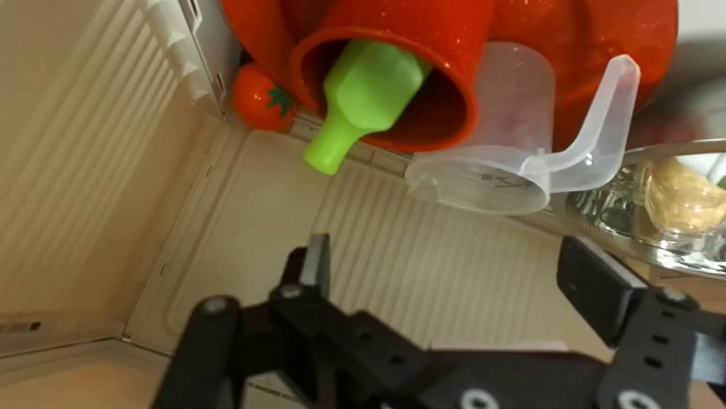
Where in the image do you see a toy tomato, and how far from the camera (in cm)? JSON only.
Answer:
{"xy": [264, 99], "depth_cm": 34.1}

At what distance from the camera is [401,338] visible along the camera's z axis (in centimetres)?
9.0

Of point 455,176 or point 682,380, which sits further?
point 455,176

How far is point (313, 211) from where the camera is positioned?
379 mm

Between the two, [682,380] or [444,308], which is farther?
[444,308]

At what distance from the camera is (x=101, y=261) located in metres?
0.278

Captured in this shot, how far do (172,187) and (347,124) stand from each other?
0.213 metres

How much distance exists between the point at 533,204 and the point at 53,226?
0.256 metres

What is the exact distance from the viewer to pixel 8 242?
192 mm

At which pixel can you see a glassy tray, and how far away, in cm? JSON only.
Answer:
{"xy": [658, 205], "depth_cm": 23.4}

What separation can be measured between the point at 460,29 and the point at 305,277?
4.49 inches

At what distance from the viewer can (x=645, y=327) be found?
0.096 metres

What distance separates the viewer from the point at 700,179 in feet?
0.659

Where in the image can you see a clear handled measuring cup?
(488, 148)

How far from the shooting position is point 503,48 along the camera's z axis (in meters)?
0.239

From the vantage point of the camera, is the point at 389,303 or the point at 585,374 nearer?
the point at 585,374

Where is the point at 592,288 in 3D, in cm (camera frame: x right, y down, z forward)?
(7.5, 2.7, 13.7)

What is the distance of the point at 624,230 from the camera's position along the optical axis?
0.867 feet

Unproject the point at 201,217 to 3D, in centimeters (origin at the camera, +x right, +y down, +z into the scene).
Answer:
(-14.4, 1.0, 36.8)

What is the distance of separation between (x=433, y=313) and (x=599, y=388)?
0.299 m

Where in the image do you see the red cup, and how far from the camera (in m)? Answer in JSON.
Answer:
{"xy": [423, 29], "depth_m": 0.154}
